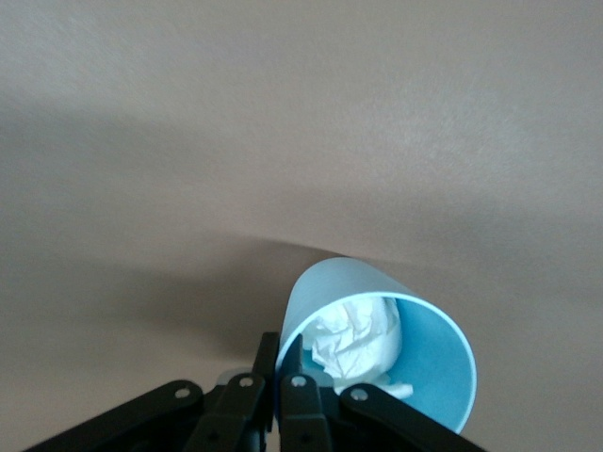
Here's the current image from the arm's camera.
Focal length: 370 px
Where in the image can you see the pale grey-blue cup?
(435, 363)
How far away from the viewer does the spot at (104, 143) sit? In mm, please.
180 mm
